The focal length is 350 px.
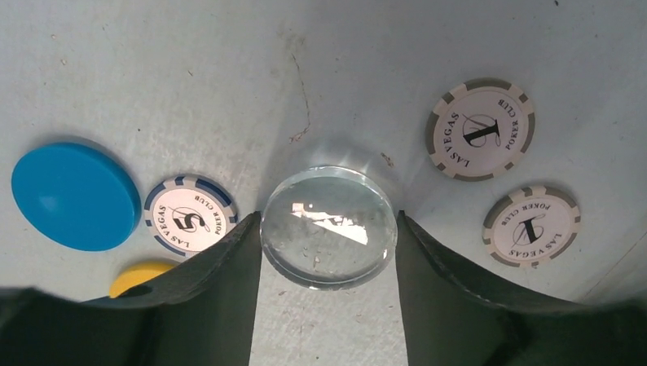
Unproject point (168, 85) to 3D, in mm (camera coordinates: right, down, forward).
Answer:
(-57, -36, 130)

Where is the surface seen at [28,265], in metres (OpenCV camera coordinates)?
(-0.142, 0.040, 0.172)

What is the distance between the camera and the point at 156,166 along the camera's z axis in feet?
0.476

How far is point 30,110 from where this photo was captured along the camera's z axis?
0.137 metres

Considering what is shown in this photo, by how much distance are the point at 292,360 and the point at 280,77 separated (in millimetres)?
152

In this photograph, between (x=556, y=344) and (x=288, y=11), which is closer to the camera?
(x=556, y=344)

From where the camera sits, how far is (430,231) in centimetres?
15.3

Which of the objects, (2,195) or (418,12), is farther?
(2,195)

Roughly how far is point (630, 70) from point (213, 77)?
148 millimetres

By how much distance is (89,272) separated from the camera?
0.564ft

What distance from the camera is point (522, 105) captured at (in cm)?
12.6

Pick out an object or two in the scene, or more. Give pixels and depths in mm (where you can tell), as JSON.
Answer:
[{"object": "blue disc", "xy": [76, 196], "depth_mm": 148}, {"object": "clear disc", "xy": [328, 227]}]

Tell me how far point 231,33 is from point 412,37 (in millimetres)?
62

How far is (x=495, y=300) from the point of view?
0.213ft

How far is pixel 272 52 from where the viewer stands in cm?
12.3

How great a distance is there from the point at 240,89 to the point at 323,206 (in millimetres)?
53

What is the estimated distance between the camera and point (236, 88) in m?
0.129

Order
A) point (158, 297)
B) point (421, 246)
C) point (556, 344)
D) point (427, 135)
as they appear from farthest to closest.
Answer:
point (427, 135) > point (421, 246) > point (158, 297) > point (556, 344)
